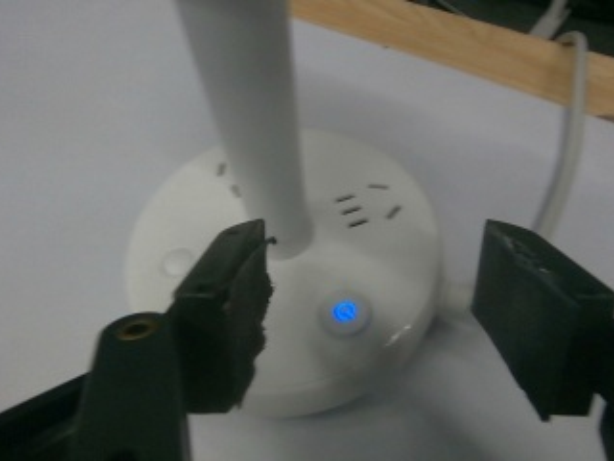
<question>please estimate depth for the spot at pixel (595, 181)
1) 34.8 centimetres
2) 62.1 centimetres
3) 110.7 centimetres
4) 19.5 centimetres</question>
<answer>4</answer>
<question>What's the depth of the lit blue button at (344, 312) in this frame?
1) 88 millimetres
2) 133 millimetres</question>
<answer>2</answer>
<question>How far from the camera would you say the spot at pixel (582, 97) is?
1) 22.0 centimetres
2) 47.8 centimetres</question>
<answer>1</answer>
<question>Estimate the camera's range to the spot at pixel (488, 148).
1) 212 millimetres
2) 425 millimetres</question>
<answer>1</answer>
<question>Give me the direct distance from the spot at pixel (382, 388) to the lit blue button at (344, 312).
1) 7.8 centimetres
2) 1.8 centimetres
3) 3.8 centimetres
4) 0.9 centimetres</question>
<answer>3</answer>
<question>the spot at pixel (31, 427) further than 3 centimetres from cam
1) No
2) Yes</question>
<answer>2</answer>
